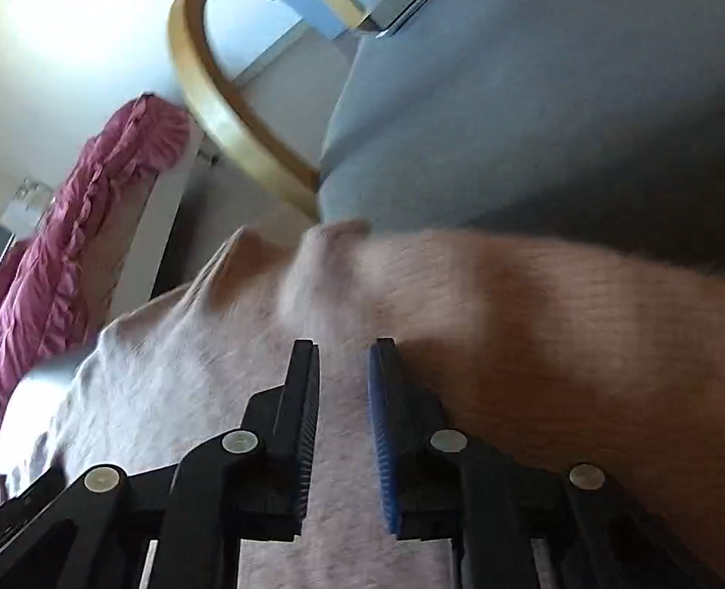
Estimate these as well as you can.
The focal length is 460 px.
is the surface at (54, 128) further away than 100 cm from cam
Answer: Yes
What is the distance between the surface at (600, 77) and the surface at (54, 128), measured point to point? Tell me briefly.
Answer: Somewhere around 326.2 cm.
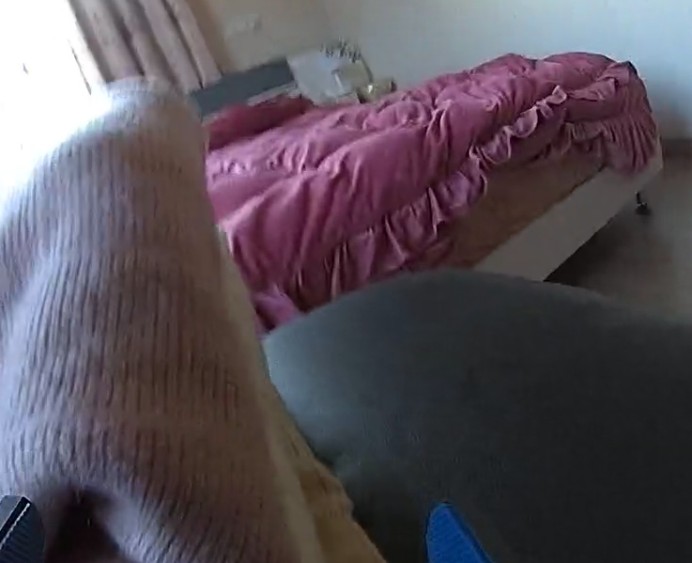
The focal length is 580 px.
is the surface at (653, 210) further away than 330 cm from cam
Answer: No
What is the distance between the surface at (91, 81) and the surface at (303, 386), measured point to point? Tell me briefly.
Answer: Somewhere around 251.7 cm.
